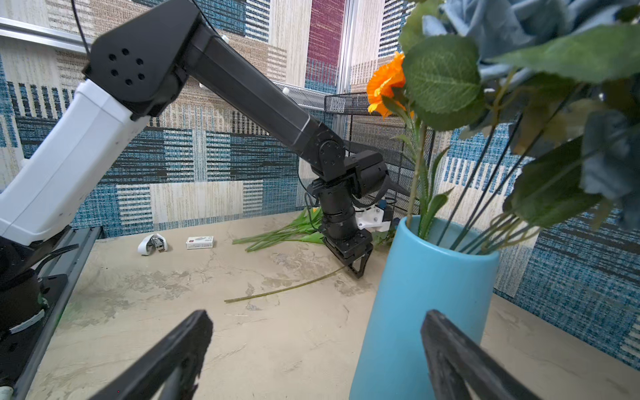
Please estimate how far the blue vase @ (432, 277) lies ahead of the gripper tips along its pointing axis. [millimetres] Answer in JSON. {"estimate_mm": 54}
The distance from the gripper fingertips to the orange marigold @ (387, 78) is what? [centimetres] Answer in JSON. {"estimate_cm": 21.8}
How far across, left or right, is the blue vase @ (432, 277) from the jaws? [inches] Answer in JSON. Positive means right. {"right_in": 3.2}
